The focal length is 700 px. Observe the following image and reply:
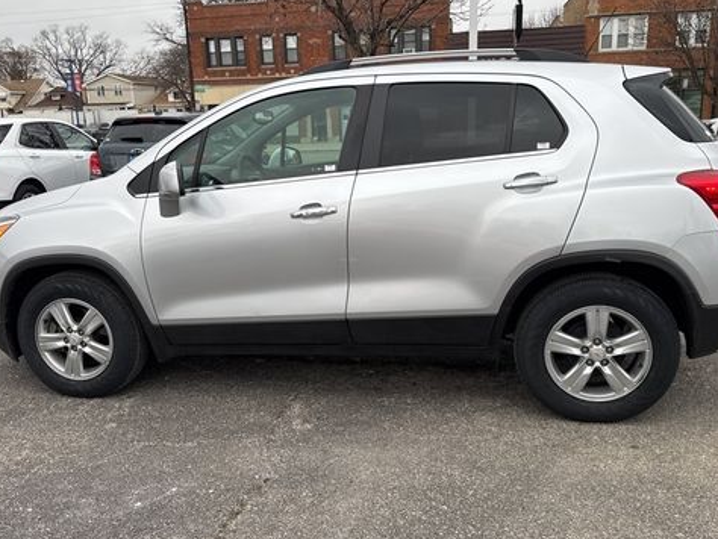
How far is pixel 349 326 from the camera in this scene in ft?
12.3

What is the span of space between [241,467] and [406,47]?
110 ft

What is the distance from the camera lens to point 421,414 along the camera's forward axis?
3.86 meters

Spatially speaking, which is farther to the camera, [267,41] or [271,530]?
[267,41]

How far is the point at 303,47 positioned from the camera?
37438 mm

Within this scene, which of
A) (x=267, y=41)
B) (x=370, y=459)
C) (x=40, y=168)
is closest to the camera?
(x=370, y=459)

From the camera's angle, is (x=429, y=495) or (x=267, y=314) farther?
(x=267, y=314)

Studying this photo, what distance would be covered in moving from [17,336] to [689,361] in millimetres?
4259

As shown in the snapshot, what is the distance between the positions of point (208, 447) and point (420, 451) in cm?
108

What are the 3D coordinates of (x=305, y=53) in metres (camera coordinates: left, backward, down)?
(2.87, -37.40, -11.48)

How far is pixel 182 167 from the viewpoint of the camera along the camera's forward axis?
153 inches

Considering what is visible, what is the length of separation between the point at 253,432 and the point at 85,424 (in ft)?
3.18

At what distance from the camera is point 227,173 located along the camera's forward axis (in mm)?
3856

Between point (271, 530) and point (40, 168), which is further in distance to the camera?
point (40, 168)

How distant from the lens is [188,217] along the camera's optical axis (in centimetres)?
380

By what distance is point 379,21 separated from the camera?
16642 millimetres

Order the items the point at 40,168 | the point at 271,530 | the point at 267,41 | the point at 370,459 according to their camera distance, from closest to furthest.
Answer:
the point at 271,530, the point at 370,459, the point at 40,168, the point at 267,41

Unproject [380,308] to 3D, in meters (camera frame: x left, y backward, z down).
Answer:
(-0.12, -3.69, 0.20)

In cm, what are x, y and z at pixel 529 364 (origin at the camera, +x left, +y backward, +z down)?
(-89, -365, 49)

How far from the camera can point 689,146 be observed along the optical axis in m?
3.50

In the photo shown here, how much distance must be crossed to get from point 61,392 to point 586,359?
3.05 meters

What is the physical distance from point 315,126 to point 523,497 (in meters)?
2.18

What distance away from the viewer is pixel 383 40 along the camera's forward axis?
17.7m
